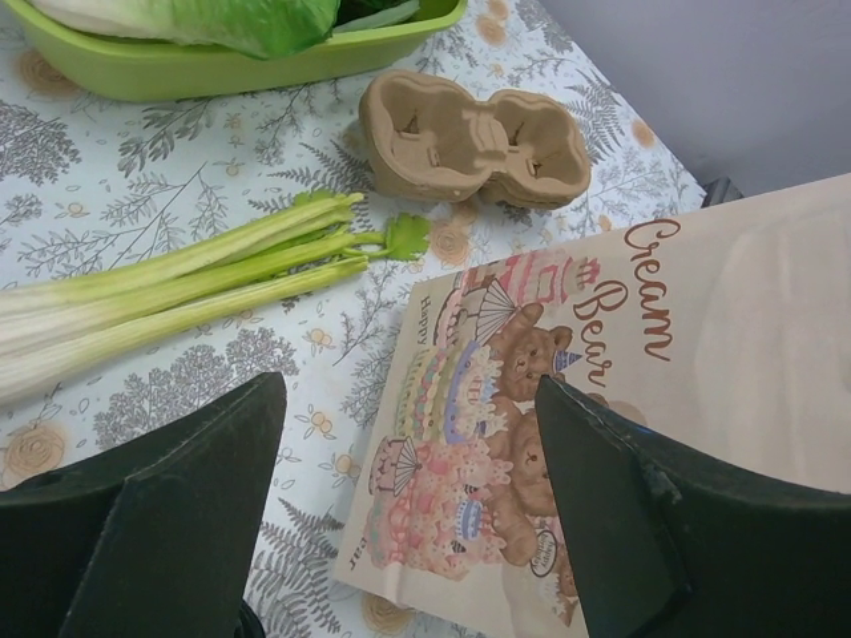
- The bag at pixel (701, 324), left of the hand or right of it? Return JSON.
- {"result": "right"}
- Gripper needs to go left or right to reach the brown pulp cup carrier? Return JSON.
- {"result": "right"}
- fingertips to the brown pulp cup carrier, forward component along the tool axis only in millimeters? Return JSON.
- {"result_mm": 327}
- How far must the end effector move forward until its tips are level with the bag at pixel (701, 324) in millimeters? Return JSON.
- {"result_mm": 48}
